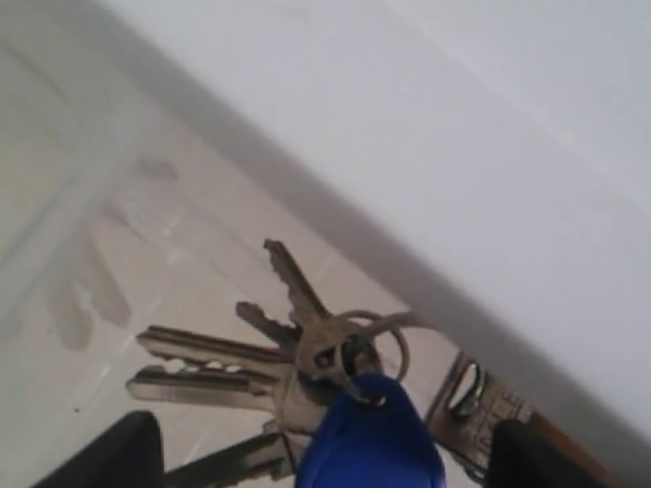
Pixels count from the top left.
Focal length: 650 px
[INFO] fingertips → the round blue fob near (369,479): 1.1 centimeters
